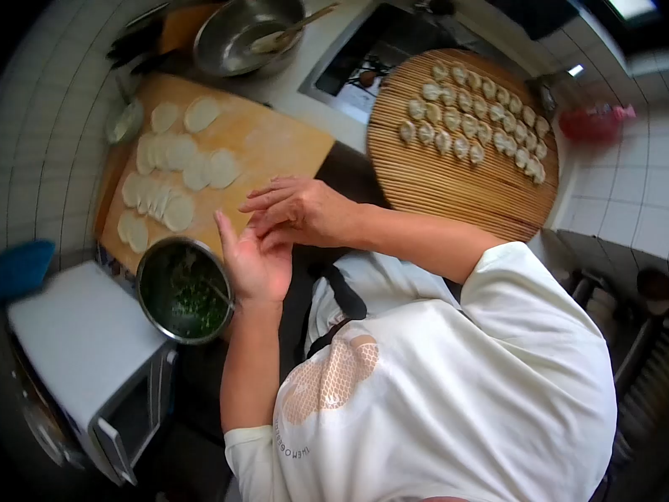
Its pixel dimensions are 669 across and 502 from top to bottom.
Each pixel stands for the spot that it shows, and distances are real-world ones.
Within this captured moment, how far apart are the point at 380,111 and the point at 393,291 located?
368 mm

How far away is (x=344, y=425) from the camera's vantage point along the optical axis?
205 millimetres

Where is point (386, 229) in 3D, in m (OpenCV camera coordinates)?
(0.058, -0.025, 0.284)

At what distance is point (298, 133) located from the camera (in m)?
0.430

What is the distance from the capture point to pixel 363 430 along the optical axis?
19.5cm

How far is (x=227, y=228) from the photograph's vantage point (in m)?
0.263

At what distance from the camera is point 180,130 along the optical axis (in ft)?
1.432

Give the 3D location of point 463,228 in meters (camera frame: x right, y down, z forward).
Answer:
(0.156, -0.028, 0.285)

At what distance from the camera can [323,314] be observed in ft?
1.313

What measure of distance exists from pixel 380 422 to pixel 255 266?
0.659 ft

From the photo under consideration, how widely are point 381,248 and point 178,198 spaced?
43.9 cm

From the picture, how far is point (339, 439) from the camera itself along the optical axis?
192 millimetres

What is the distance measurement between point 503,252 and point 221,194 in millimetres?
482

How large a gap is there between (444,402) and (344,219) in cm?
20.6

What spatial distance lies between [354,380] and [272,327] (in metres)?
0.116

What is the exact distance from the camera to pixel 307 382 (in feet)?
0.879

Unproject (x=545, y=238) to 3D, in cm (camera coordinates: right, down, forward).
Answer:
(55.0, -3.8, 50.7)

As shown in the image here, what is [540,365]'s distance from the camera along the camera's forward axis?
0.440 ft
